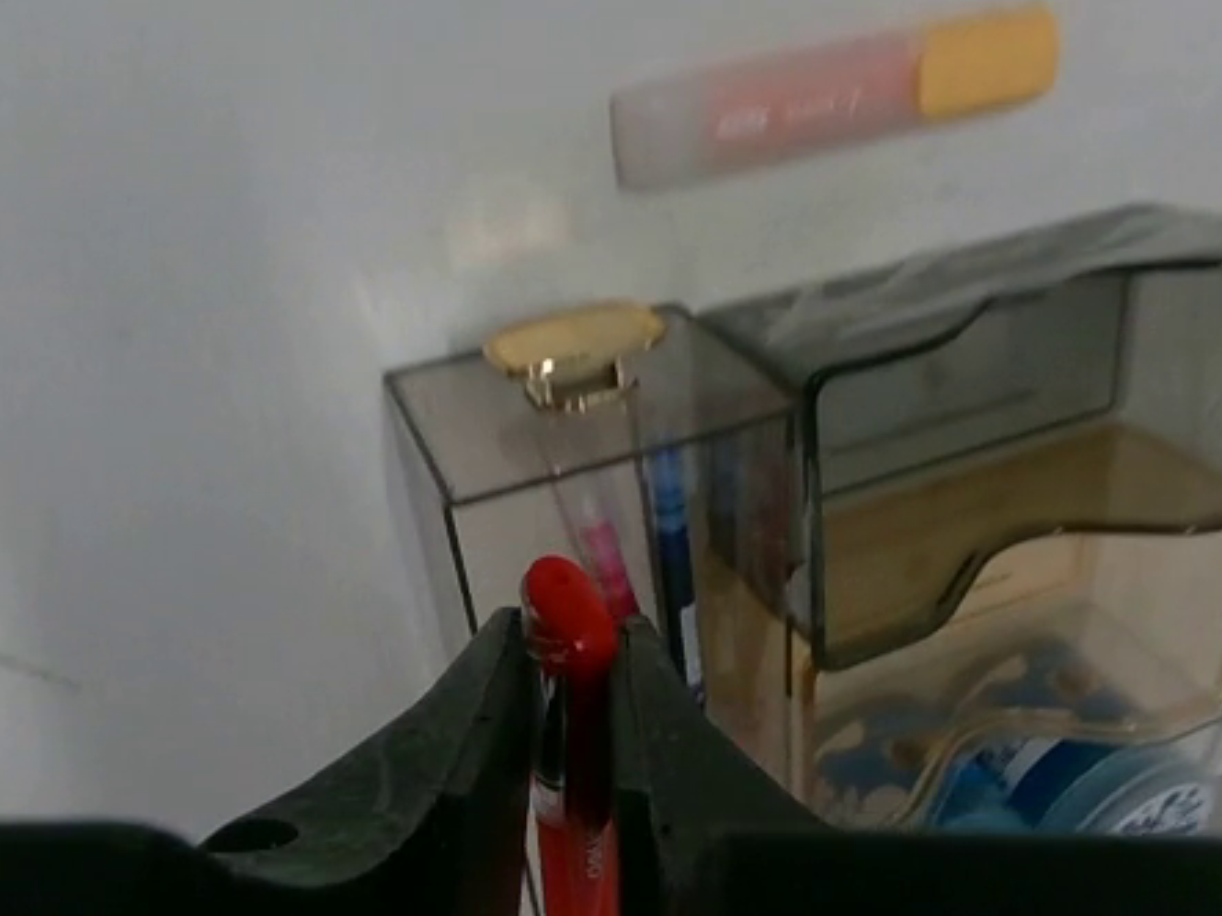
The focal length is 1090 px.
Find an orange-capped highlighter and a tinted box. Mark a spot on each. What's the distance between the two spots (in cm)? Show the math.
Orange-capped highlighter: at (839, 84), depth ≈ 25.5 cm
Tinted box: at (1033, 398), depth ≈ 34.0 cm
Difference in the image plane ≈ 10.3 cm
Depth difference = 34.0 - 25.5 = 8.5 cm
Distance = sqrt(difference in the image plane^2 + depth difference^2) = sqrt(10.3^2 + 8.5^2) = 13.4 cm
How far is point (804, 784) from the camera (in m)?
0.29
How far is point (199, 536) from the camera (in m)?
0.26
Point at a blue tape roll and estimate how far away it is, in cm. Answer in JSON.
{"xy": [1074, 793], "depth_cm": 34.9}
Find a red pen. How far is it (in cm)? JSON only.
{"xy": [575, 674], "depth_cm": 12.4}
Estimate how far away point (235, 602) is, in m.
0.28
